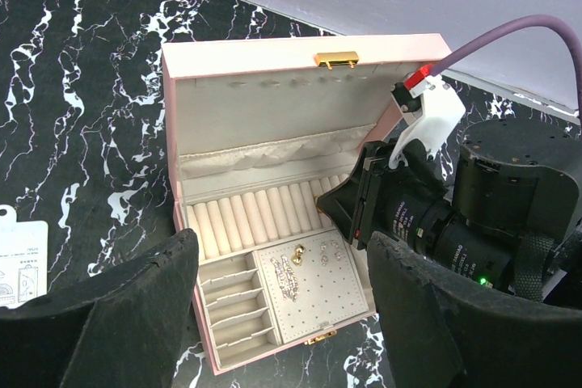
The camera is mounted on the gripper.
For a robot that picked up the white paper tag, which way would it carry it to reach the box @ (277, 103), left or right in the frame? Right.
Would advancing the gripper 20 centimeters along its pointing direction carry the fingertips beyond the point level with the box @ (277, 103)? Yes.
Is the box @ (277, 103) down or up from the white paper tag as it appears in the image? Up.
